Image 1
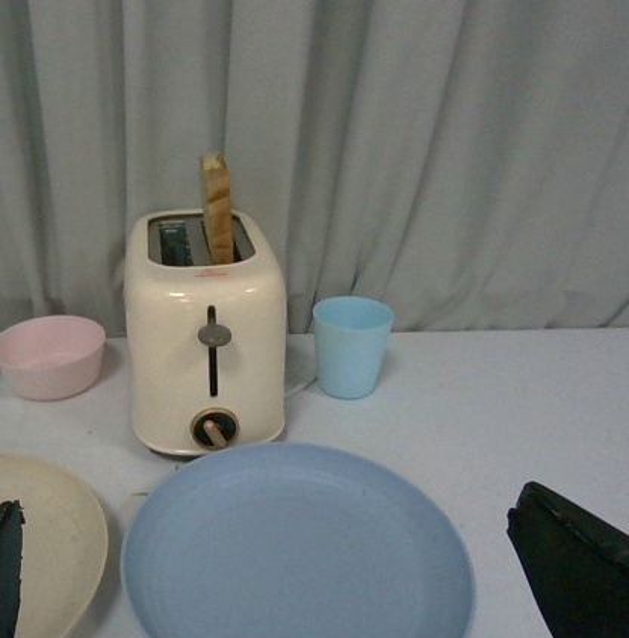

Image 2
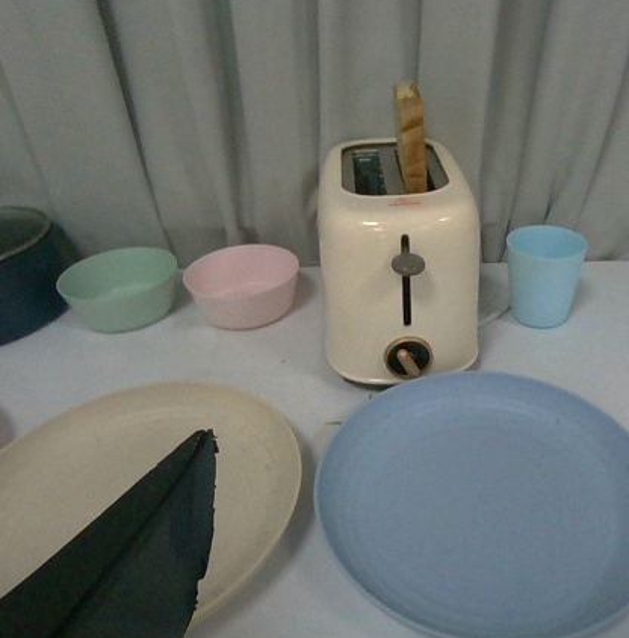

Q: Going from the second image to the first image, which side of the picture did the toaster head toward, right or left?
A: left
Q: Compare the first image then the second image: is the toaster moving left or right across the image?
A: right
